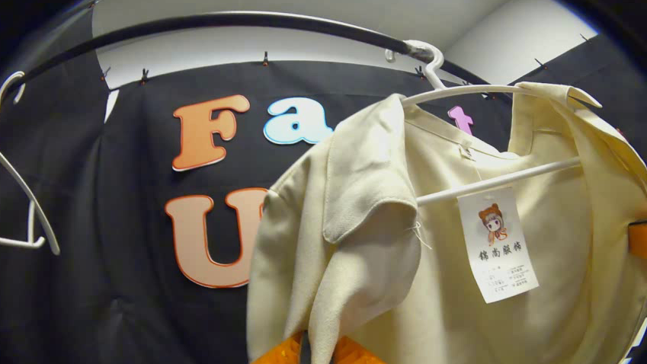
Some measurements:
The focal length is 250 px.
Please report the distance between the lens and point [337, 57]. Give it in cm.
Maybe 145.0 cm.
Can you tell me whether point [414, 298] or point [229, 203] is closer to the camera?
That would be point [414, 298].
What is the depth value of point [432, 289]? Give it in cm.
15.5 cm, roughly.
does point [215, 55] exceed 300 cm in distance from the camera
no
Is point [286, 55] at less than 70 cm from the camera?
no
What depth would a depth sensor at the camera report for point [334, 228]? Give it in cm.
It's 13.1 cm away.
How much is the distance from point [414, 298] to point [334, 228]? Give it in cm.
Around 9.1 cm.
